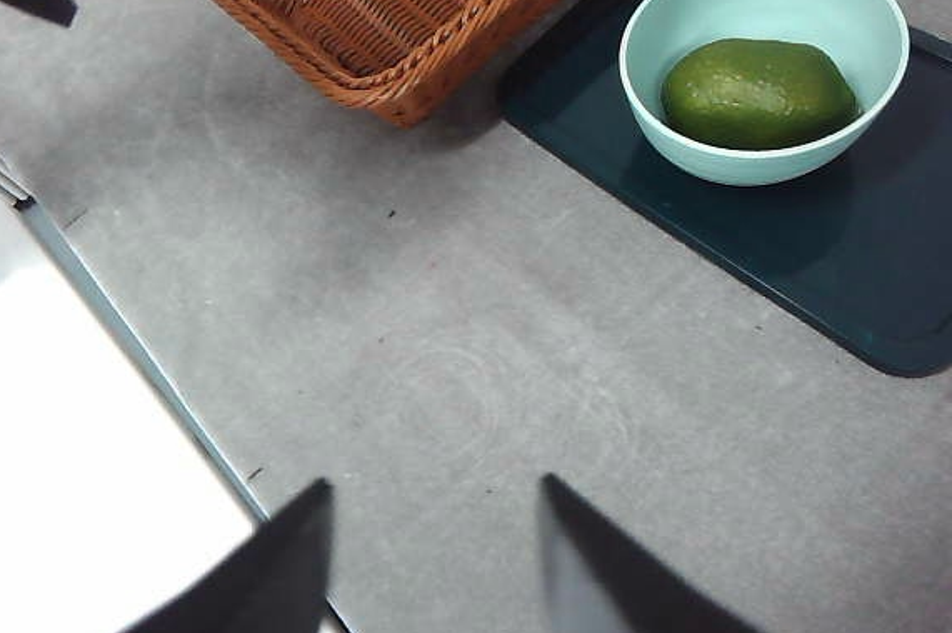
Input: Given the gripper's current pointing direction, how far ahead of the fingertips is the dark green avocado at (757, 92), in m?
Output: 0.245 m
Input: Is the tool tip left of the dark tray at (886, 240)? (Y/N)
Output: Y
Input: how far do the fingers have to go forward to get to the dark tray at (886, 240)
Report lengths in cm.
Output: 22.7 cm
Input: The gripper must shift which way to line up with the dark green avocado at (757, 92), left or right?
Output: Right
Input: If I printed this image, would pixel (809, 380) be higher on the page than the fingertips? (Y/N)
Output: Y
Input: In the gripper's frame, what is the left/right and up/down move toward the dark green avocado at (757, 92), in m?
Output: Right by 0.144 m, up by 0.046 m
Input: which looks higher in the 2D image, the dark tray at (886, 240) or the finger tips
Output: The dark tray at (886, 240)
